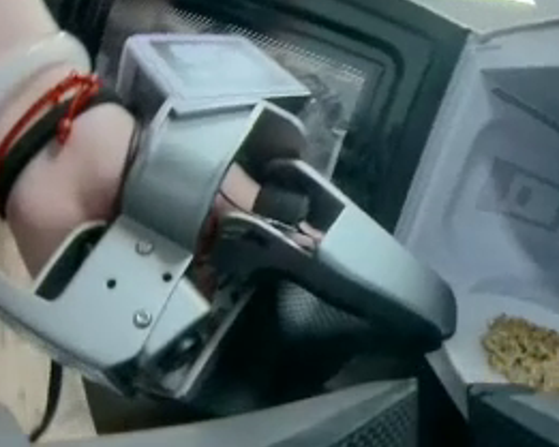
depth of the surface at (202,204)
4.4 in or so.
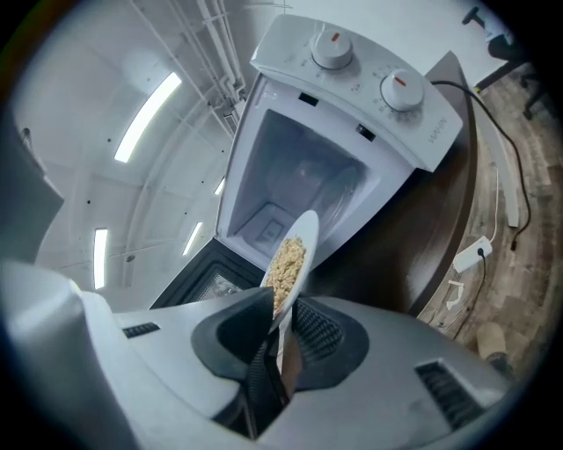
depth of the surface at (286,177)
17.3 in or so.
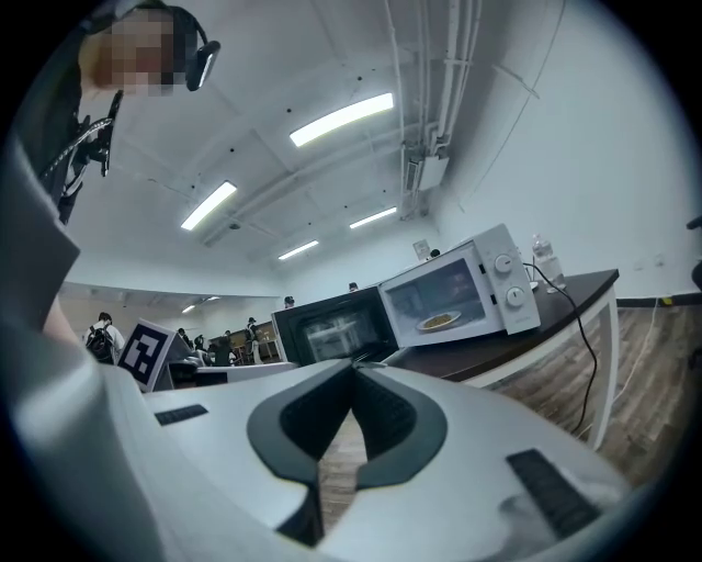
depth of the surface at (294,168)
100.5 in or so.
